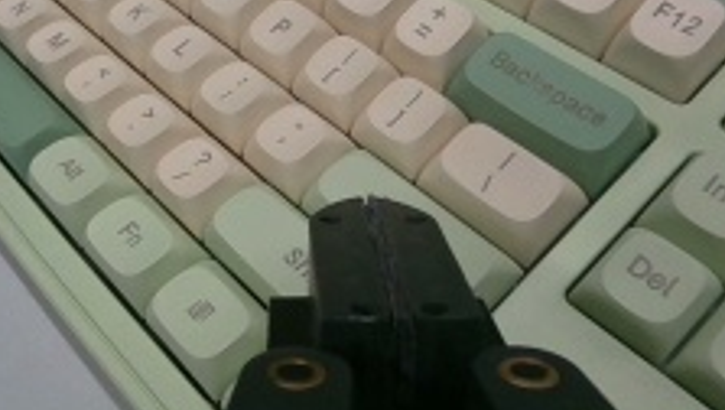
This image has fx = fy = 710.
point [515, 17] range from camera: 6 inches
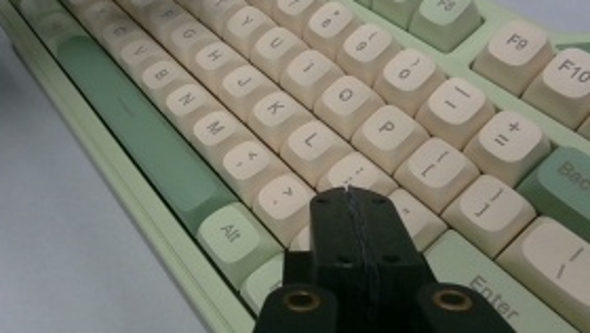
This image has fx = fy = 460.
point [192, 102] range from camera: 6 inches
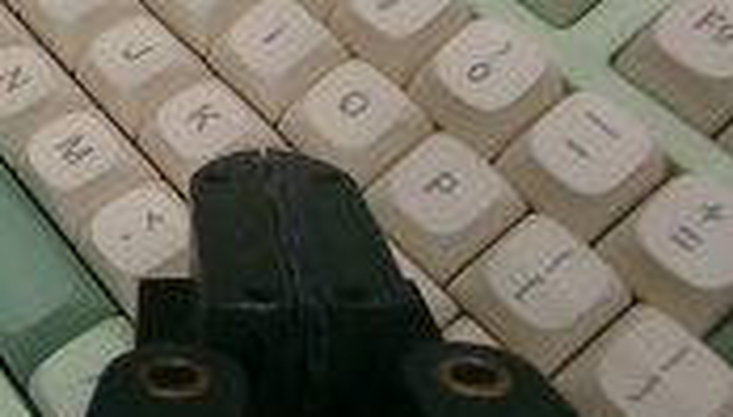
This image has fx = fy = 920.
point [478, 313] range from camera: 5 inches
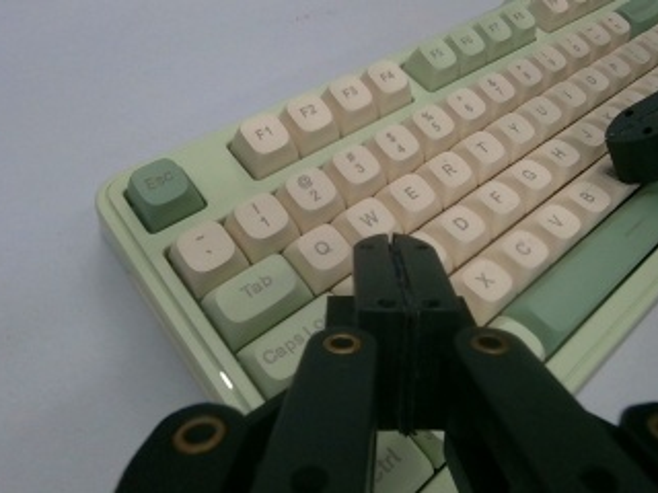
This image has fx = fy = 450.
point [523, 311] range from camera: 5 inches
